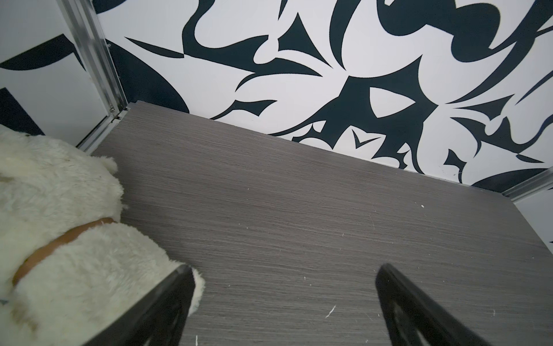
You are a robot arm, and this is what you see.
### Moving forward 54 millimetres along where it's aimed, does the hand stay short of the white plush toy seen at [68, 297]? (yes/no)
no

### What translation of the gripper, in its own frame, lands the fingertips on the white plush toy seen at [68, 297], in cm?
17.3 centimetres to the left, 7.1 centimetres down, 3.3 centimetres forward

